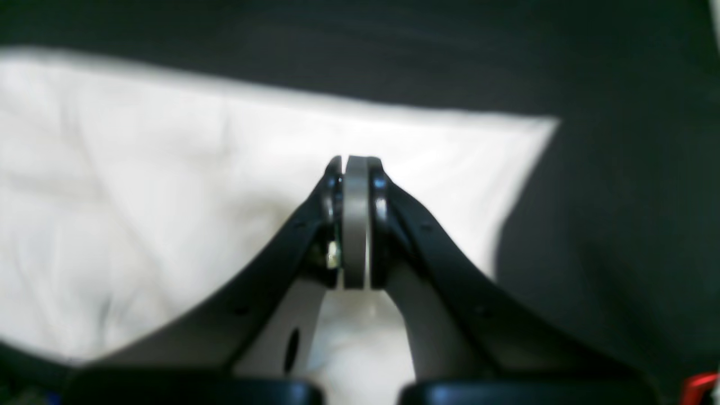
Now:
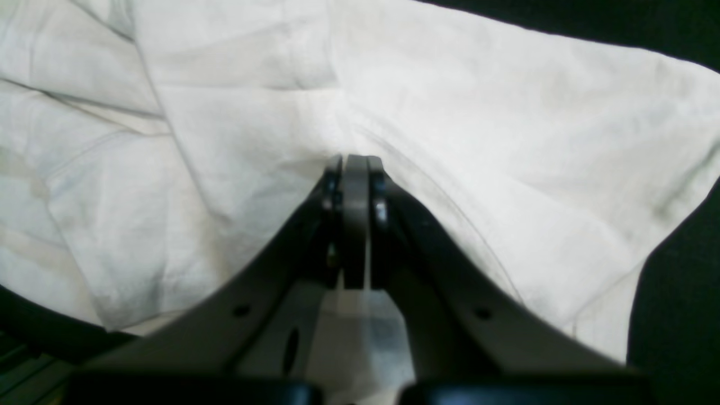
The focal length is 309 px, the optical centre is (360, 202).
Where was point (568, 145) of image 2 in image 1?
[419, 178]
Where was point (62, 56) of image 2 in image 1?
[26, 147]
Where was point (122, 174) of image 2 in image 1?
[78, 234]
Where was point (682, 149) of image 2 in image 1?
[499, 173]
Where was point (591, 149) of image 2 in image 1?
[435, 179]
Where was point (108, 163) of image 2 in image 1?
[65, 226]
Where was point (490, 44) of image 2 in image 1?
[354, 114]
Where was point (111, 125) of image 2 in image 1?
[67, 196]
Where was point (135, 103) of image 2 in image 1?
[87, 177]
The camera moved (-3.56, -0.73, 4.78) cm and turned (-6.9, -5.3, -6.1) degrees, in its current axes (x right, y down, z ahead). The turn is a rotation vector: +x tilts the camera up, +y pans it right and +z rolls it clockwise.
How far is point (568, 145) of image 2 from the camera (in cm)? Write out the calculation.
In image 1: (419, 178)
Lens distortion: small
Corrected for the turn = (419, 178) rotated by (6.9, 5.3, 6.1) degrees = (455, 147)
Disparity in x = 455 − 568 = -113 px
Pixels from centre = 455 − 360 = 95 px
Depth = (focal length × move right − pixels from centre × move ahead) / disparity = (309 × (-3.56) − 95 × 4.78) / (-113) = (-1100.04 − 454.1) / (-113) = -1554.14 / (-113) = 13.8 cm
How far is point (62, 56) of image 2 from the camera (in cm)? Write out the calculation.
In image 1: (26, 147)
Lens distortion: too large to triangulate
Depth ≈ 13.4 cm
